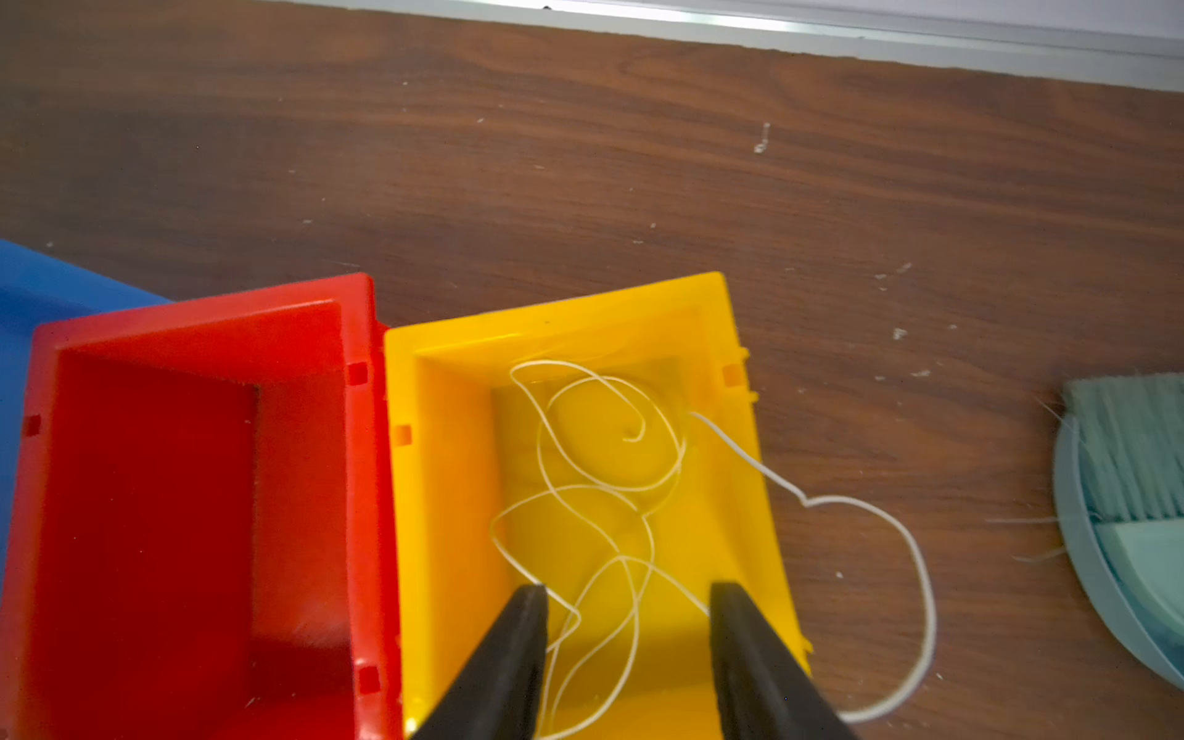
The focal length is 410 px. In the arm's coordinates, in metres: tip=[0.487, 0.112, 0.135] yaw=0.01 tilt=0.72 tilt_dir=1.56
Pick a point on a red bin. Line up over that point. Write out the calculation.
Red bin: pixel (199, 607)
Going straight down, the gripper lands at: (608, 545)
Offset right in the picture ≈ -0.177 m
Offset up in the picture ≈ -0.022 m
Picture right, in the arm's axes = (cos(yaw), sin(yaw)) = (cos(0.01), sin(0.01)) = (1.000, 0.010)
Picture up, in the arm's axes = (-sin(yaw), cos(yaw)) = (-0.010, 1.000)
Move = offset right * picture right + offset up * picture up = -0.177 * (1.000, 0.010) + (-0.022) * (-0.010, 1.000) = (-0.177, -0.024) m
Target = tip + move = (0.487, 0.112) + (-0.177, -0.024) = (0.310, 0.088) m
Length of the move = sqrt((-0.177)^2 + (-0.024)^2) = 0.179 m
Lined up before moving (within 0.02 m)? 0.179 >= 0.02, so no
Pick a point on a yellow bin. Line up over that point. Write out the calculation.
Yellow bin: pixel (483, 443)
Going straight down, the gripper lands at: (608, 545)
Offset right in the picture ≈ -0.059 m
Offset up in the picture ≈ 0.044 m
Picture right, in the arm's axes = (cos(yaw), sin(yaw)) = (cos(0.01), sin(0.01)) = (1.000, 0.010)
Picture up, in the arm's axes = (-sin(yaw), cos(yaw)) = (-0.010, 1.000)
Move = offset right * picture right + offset up * picture up = -0.059 * (1.000, 0.010) + 0.044 * (-0.010, 1.000) = (-0.059, 0.043) m
Target = tip + move = (0.487, 0.112) + (-0.059, 0.043) = (0.428, 0.155) m
Length of the move = sqrt((-0.059)^2 + 0.043^2) = 0.073 m
Lined up before moving (within 0.02 m)? 0.073 >= 0.02, so no
